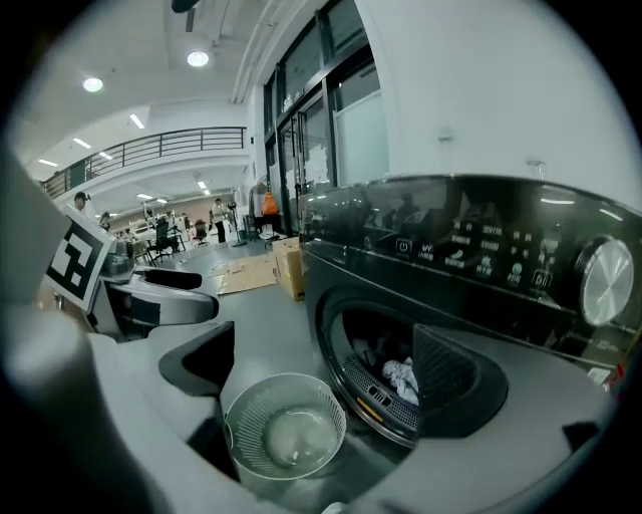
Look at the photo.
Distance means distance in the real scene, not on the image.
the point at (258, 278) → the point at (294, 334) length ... 1048mm
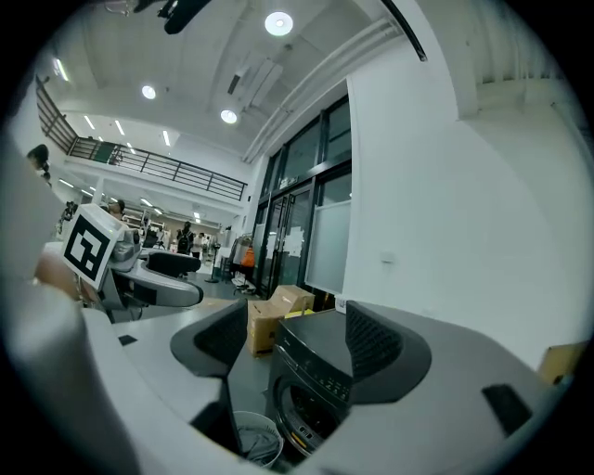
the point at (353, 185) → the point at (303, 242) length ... 1181mm
